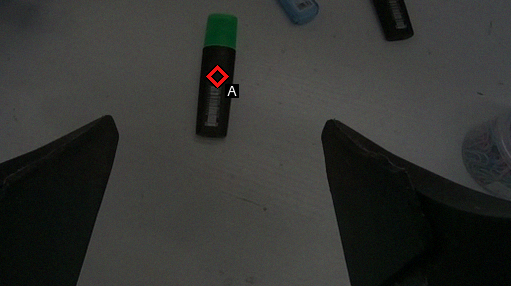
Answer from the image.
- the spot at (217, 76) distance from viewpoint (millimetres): 305
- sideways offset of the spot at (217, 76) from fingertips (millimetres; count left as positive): 8
